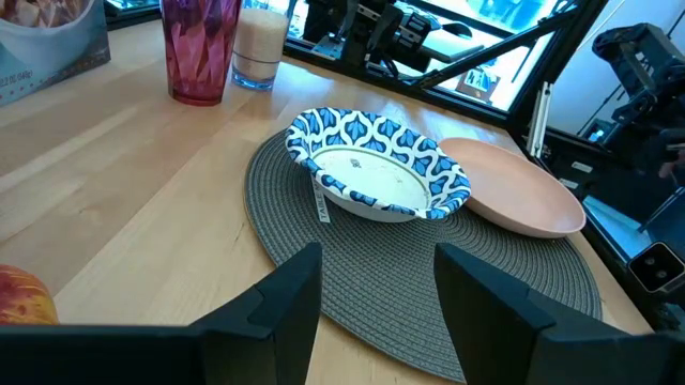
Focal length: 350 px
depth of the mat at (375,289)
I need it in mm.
254 millimeters

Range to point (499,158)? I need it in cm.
49.9 centimeters

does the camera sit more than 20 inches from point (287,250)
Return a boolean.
false

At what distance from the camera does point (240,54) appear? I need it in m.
0.472 meters

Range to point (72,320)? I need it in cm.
18.1 centimeters

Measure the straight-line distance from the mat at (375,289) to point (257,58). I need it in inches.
14.5 inches

